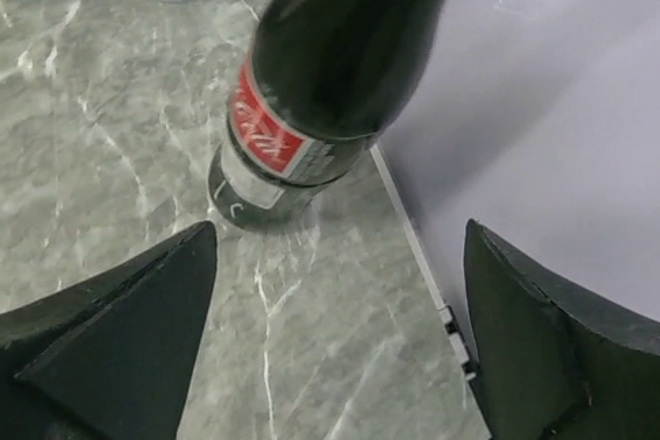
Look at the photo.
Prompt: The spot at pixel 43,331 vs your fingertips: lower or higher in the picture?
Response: Lower.

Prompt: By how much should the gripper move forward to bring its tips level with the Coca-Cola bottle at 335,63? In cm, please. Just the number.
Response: 4.5

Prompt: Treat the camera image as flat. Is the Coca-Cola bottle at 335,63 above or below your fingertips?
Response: Above.

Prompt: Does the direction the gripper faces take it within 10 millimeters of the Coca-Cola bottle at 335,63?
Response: No.

